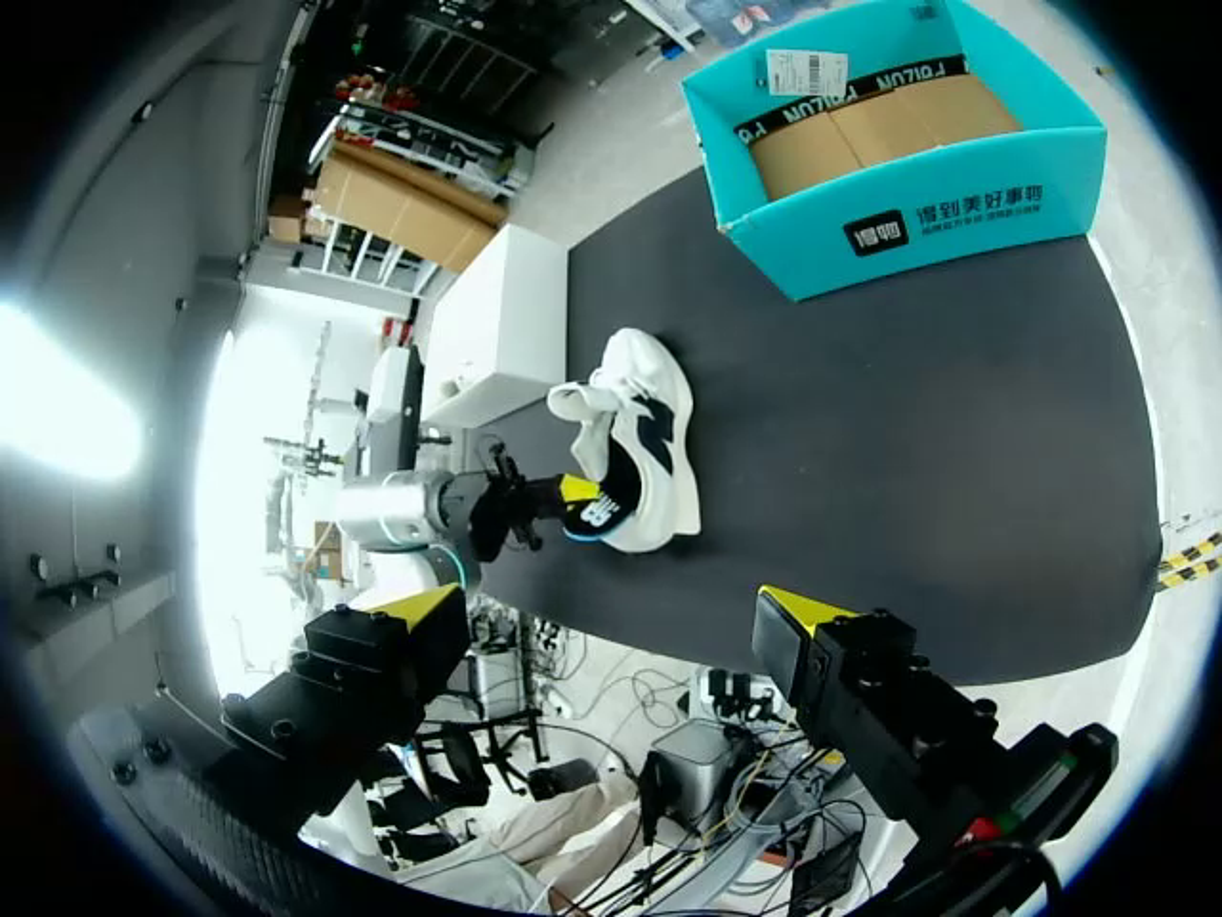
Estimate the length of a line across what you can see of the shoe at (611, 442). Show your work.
Physical span ≈ 13.6 cm
Opposite edges: (572, 448), (685, 433)
Span in pixels = √((685 - 572)² + (448 - 433)²) = 114 px
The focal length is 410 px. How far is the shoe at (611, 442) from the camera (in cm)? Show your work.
Depth = focal length × physical span / span in pixels = 410 × 13.6 / 114 = 48.9 cm
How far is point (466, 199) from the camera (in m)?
2.816
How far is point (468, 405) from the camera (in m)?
0.751
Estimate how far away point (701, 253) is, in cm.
50.2
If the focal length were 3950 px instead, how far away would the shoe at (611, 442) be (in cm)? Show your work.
Depth = focal length × physical span / span in pixels = 3950 × 13.6 / 114 = 471.2 cm
